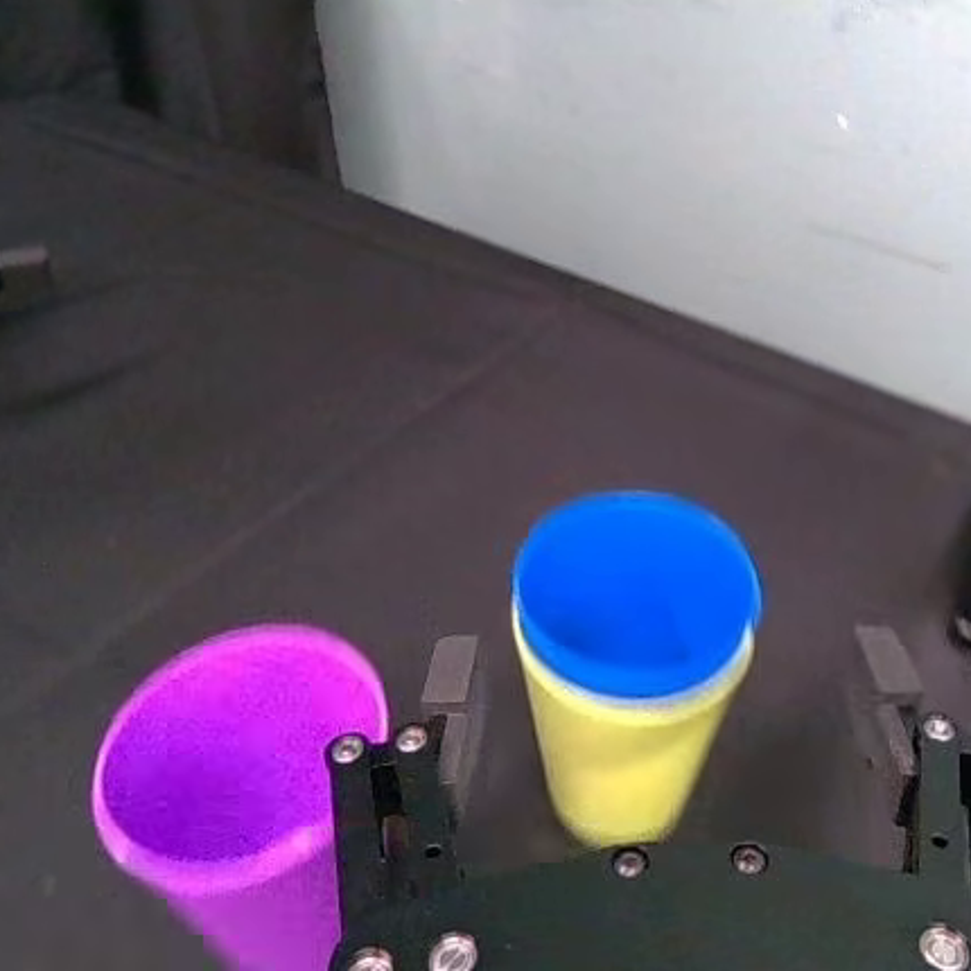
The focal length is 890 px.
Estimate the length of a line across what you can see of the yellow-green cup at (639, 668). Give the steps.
Physical size ≈ 5.6 cm
Edge pixels: (522, 668), (746, 668)
Apparent size = 746 - 522 = 224 px
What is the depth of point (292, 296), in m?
0.521
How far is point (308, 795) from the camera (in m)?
0.252
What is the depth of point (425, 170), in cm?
97.7
